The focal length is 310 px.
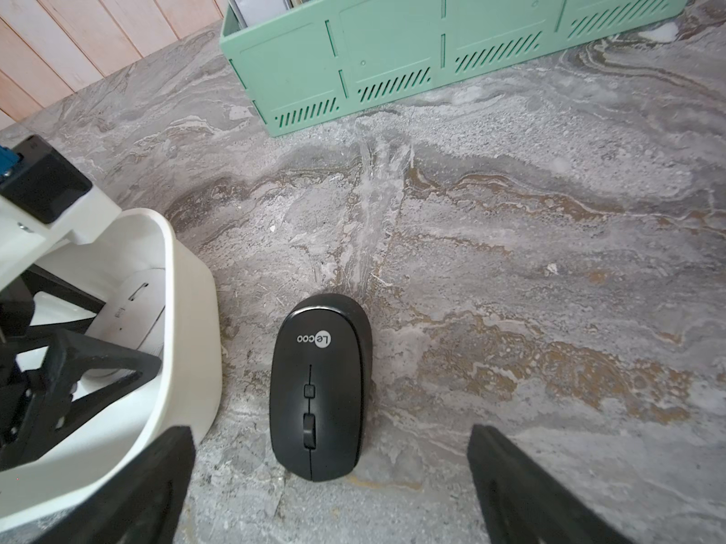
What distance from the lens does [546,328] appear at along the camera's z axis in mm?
183

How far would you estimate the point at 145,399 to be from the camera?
0.695 ft

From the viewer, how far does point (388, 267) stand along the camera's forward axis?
8.57 inches

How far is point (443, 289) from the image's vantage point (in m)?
0.20

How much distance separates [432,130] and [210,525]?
0.30m

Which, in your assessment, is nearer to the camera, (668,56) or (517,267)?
(517,267)

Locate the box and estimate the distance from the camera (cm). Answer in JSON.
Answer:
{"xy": [193, 330], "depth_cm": 17.7}

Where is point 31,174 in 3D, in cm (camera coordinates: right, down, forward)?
(-16.2, -4.4, 13.2)

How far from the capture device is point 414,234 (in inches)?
8.78

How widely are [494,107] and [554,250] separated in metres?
0.12

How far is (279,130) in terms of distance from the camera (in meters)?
0.29

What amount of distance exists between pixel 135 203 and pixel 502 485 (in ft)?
1.26

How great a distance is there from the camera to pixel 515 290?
0.19m

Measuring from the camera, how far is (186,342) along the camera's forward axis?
16.7 centimetres

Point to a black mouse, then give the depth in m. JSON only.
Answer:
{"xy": [320, 386], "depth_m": 0.168}

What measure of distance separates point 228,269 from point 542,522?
0.24m

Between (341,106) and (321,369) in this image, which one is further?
(341,106)

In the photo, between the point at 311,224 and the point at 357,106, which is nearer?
the point at 311,224

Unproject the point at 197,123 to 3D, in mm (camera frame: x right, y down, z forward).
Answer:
(-195, -162, 336)
